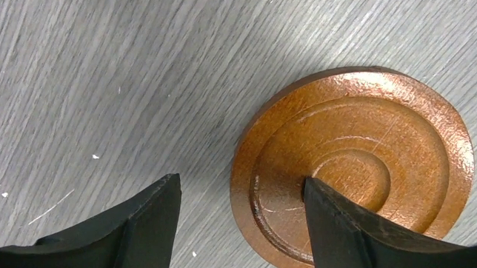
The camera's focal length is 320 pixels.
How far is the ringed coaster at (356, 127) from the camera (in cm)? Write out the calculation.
True size: about 10.8 cm
Opposite edges: (231, 204), (465, 127)
Size in the image = sqrt((465 - 231)^2 + (204 - 127)^2) = 246 px
Depth = focal length * true size / size in the image = 320 * 10.8 / 246 = 14.0 cm
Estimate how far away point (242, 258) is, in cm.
17.5
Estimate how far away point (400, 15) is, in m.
0.126
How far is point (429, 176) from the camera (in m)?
0.147
